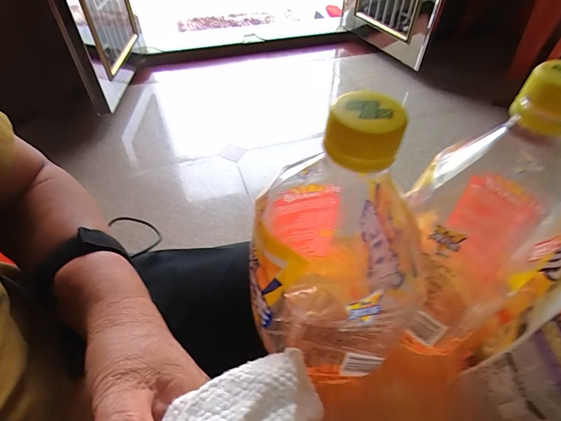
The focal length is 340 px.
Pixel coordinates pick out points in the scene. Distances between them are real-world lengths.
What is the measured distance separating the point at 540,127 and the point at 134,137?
1.537 m

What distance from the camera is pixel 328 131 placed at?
5.06 inches

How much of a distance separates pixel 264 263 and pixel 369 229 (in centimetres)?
9.4

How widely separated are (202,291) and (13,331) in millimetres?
206

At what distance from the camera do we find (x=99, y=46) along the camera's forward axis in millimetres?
1289

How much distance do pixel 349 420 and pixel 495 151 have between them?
209 mm

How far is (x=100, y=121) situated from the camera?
4.591 ft

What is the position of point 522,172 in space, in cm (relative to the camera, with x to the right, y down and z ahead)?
(15.8, -2.5, 22.2)

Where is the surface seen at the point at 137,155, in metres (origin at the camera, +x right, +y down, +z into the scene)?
(-0.614, -0.235, 1.459)

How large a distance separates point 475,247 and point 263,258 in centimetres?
20.5

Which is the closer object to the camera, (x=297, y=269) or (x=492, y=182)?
(x=297, y=269)

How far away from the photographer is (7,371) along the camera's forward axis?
0.212m

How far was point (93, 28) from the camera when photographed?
1232 millimetres

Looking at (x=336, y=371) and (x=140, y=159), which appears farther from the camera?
(x=140, y=159)

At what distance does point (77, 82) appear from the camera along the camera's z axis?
4.003 feet

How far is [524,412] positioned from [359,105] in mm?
173

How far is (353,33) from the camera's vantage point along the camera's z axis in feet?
6.531

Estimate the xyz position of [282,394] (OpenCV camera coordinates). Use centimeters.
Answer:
(0.1, 8.0, 14.9)

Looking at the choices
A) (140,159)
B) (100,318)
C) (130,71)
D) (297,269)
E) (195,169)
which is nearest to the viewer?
(297,269)

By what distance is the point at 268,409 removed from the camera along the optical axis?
14.6cm

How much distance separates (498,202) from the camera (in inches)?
9.74

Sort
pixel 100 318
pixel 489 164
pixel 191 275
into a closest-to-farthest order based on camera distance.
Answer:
1. pixel 100 318
2. pixel 489 164
3. pixel 191 275

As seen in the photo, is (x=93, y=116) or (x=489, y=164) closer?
(x=489, y=164)
